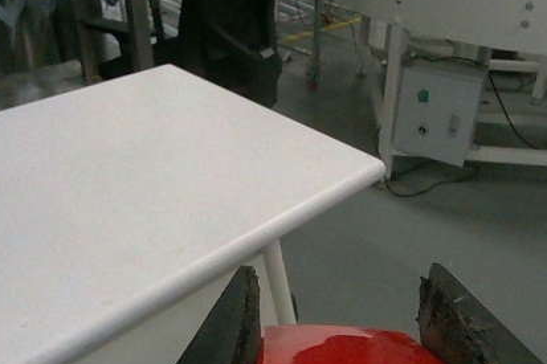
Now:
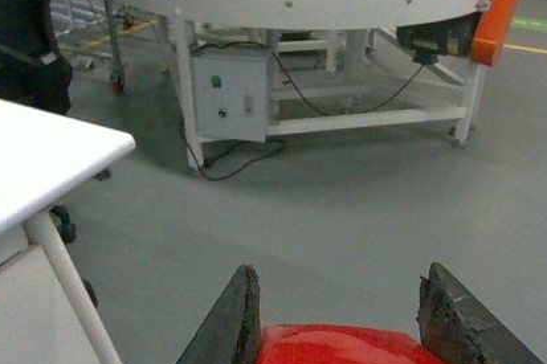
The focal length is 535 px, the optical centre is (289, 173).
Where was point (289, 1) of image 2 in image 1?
[526, 21]
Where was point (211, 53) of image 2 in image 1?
[422, 66]
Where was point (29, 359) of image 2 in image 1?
hidden
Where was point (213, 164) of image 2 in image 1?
[399, 179]
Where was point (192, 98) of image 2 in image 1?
[394, 109]
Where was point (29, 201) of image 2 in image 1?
[283, 219]
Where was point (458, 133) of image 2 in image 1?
out of view
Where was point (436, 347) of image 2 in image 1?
on the gripper
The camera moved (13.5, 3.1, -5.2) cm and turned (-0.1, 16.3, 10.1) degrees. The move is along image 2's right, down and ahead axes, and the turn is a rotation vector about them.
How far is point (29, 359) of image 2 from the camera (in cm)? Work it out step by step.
Match in image 1: hidden, so can't triangulate
Depth: about 77.0 cm
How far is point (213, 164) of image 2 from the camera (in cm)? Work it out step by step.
Match in image 1: (399, 179)
Lens distortion: small
Without the rotation = (399, 179) rotated by (0.1, -16.3, -10.1) degrees = (245, 172)
Parallax in x = 245 - 213 = 32 px
Pixels from centre = 245 - 289 = -44 px
Depth = (focal length * move right - pixels from centre * move ahead) / parallax = (535 * 13.5 - (-44) * (-5.2)) / 32 = (7222.5 - 228.8) / 32 = 6993.7 / 32 = 218.6 cm
